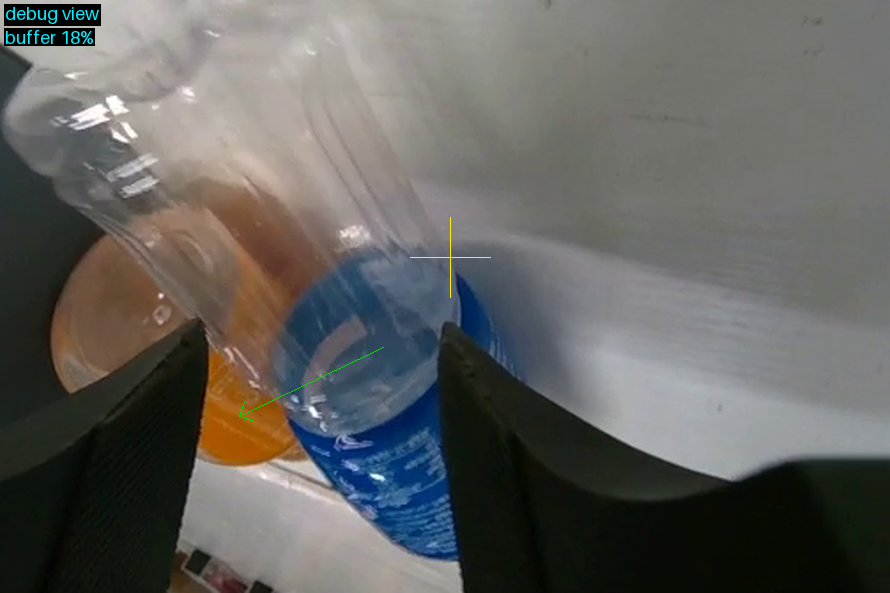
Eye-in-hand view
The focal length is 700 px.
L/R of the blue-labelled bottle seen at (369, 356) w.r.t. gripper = right
